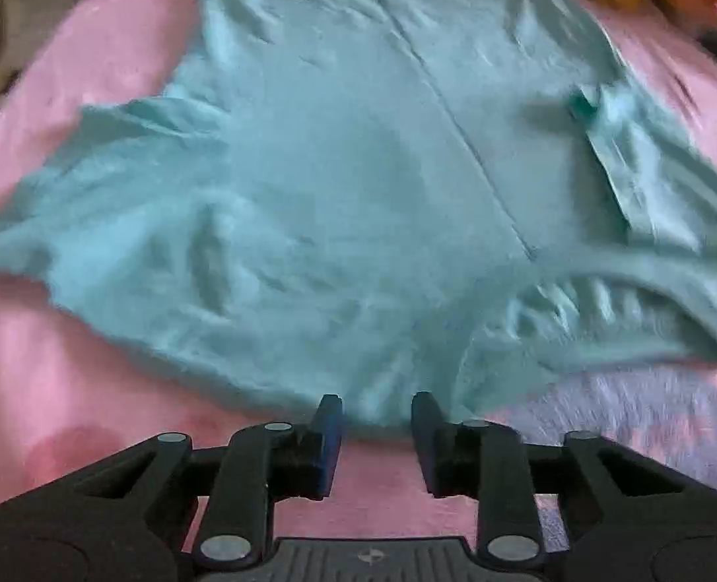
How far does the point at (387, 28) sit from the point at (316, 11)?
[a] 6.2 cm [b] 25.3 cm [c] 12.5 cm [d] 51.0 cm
a

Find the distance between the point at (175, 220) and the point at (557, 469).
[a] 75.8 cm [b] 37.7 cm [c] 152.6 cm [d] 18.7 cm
d

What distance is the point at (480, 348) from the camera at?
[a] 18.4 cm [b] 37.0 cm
a

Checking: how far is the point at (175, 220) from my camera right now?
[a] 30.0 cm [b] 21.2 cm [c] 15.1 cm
b

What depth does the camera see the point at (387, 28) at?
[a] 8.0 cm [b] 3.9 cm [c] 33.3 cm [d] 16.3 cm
c

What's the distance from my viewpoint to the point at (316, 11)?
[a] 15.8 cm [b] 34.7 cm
b

